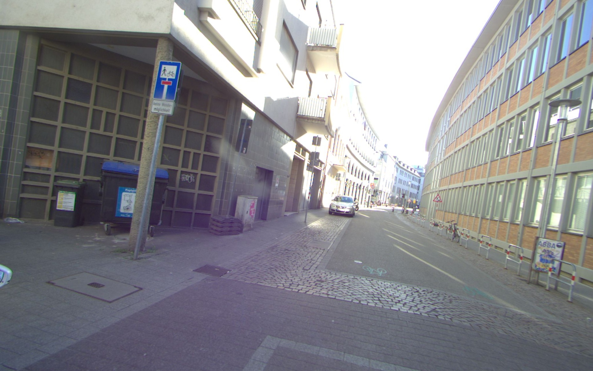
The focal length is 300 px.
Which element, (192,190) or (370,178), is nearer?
(192,190)

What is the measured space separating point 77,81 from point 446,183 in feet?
97.0

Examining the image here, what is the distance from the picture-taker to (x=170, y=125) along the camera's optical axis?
24.7ft

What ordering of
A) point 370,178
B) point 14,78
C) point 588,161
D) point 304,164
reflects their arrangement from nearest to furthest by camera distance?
1. point 14,78
2. point 588,161
3. point 304,164
4. point 370,178

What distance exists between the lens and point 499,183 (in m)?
16.5

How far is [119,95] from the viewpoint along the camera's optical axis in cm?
692

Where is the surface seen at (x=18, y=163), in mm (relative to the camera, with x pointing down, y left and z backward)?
(-586, 5607, -6112)

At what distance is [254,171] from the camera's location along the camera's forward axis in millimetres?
9965

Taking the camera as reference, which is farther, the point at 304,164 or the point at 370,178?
the point at 370,178

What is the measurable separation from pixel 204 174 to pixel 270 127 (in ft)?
11.8

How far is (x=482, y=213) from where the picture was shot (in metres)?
17.8

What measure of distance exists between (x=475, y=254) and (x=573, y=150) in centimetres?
493

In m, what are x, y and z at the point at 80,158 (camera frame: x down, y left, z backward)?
(-0.76, 4.78, -6.69)

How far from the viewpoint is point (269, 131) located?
10.8 meters

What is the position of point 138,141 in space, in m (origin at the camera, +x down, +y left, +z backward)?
(-1.20, 3.76, -7.20)

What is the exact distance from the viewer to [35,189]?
20.8 ft

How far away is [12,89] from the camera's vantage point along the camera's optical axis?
19.5 ft

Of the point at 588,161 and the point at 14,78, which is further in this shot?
the point at 588,161

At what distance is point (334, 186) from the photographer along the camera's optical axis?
34424 millimetres

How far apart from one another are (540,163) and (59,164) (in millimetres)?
16176

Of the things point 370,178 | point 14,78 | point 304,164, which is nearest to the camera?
point 14,78

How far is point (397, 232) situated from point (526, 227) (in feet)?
17.5

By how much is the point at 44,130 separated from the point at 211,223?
4.05 meters
